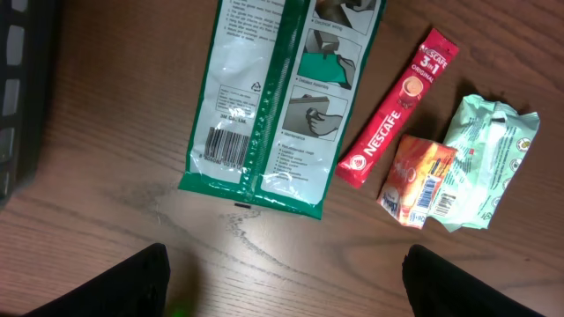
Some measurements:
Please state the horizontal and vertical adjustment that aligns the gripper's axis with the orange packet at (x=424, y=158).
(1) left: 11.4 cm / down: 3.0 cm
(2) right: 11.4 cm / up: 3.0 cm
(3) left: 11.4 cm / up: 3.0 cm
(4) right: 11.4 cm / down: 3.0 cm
4

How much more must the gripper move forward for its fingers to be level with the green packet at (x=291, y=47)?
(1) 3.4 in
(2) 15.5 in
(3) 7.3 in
3

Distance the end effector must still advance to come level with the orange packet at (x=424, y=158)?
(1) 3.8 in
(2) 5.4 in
2

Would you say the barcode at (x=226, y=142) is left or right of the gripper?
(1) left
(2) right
1

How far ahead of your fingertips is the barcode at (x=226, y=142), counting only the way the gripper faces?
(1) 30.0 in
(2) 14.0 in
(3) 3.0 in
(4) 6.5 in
4

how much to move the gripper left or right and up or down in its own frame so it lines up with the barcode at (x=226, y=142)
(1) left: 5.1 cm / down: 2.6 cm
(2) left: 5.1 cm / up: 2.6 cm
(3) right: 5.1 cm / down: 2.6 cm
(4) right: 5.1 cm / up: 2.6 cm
1

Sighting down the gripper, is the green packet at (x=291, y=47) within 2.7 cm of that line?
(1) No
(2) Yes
1

